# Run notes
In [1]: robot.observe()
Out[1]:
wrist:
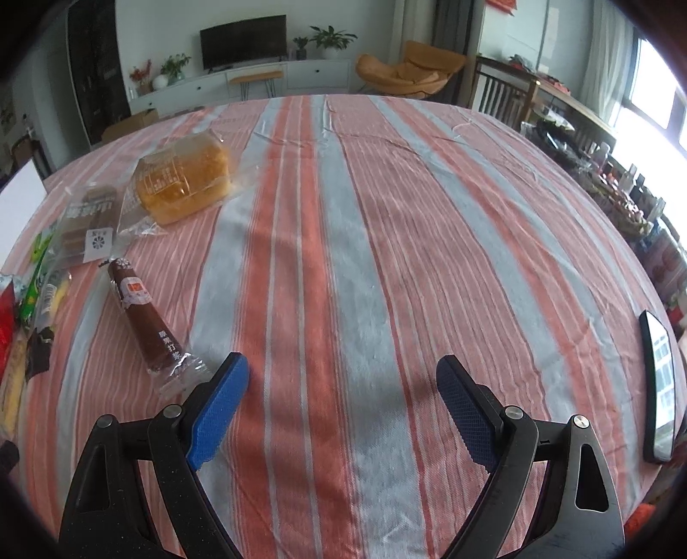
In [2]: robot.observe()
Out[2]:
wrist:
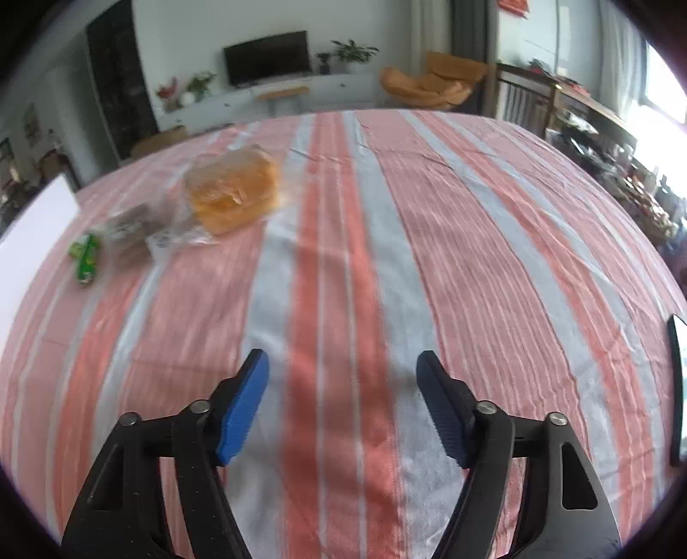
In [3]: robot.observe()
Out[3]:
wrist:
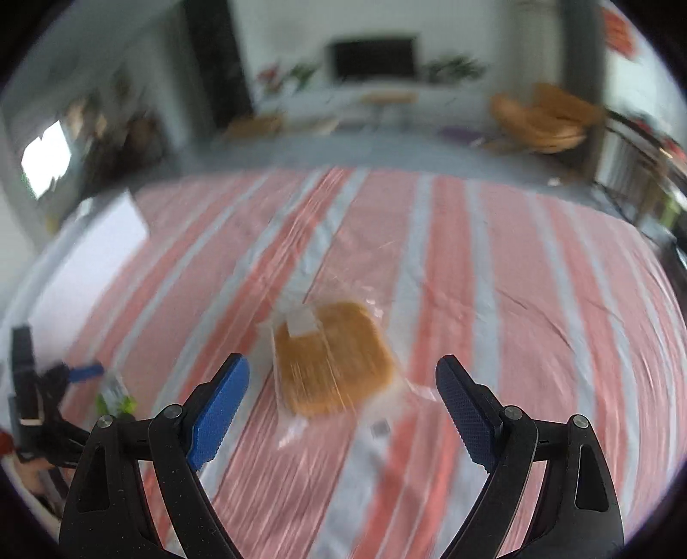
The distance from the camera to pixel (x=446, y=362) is 10.3 centimetres.
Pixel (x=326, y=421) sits 18.3 centimetres from the camera.
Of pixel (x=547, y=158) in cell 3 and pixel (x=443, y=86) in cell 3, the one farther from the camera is pixel (x=443, y=86) in cell 3.
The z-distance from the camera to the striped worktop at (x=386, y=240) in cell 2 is 19.3 centimetres.
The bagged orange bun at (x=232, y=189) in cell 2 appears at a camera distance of 17.5 centimetres.
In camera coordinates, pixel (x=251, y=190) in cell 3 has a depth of 45.5 centimetres.
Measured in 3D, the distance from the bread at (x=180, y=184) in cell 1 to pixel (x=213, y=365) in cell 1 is 12.5 centimetres.
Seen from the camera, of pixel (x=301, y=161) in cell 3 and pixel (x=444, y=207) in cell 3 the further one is pixel (x=301, y=161) in cell 3.
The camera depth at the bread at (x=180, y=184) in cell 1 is 15.2 centimetres.
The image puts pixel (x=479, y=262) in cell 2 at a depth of 17.4 centimetres.
